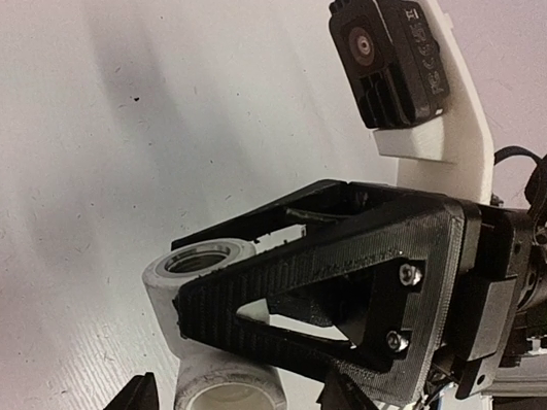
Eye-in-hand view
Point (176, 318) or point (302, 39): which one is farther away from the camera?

point (302, 39)

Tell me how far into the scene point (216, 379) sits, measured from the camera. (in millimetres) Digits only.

86

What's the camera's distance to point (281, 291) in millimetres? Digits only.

89

